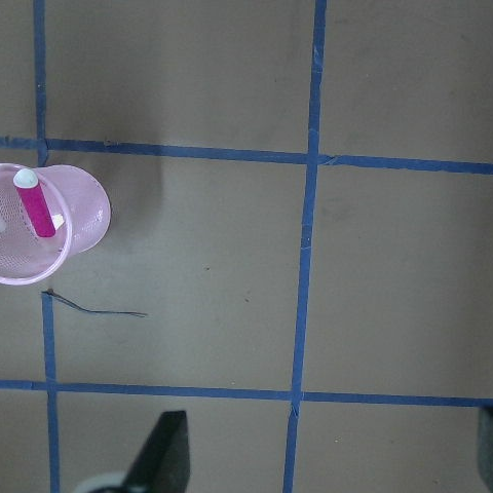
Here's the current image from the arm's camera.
The horizontal offset in the image from the tool tip to the pink pen at (27, 182) is 19.7 centimeters to the left.
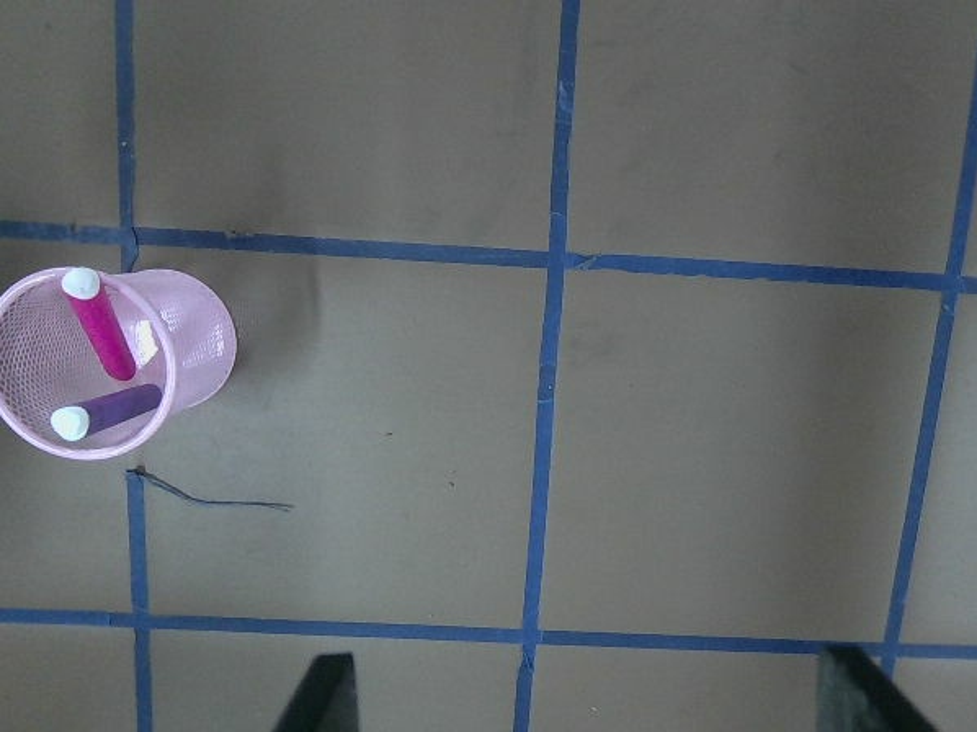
The horizontal offset in the image from the tool tip to the pink pen at (82, 285) is 20.2 centimeters to the left.
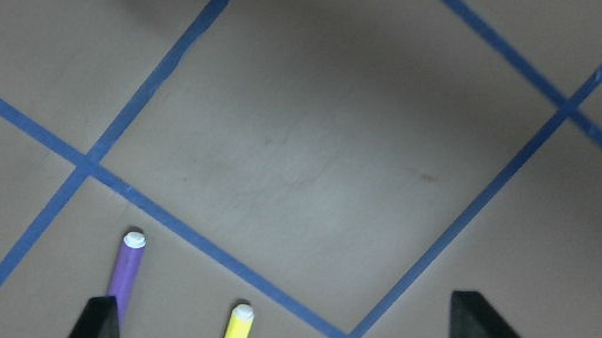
The horizontal offset in the image from the tool tip to the purple pen at (133, 244) is 8.0 centimeters to the left.
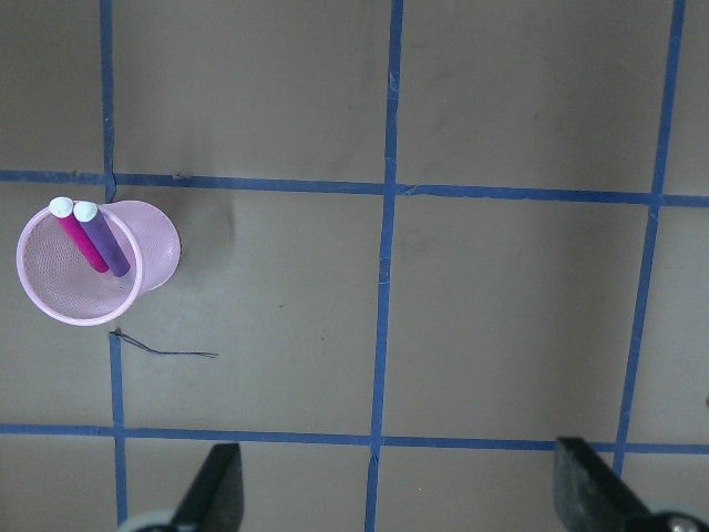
The horizontal offset in the image from the tool tip to the pink pen at (60, 205) is 21.0 centimeters to the left.
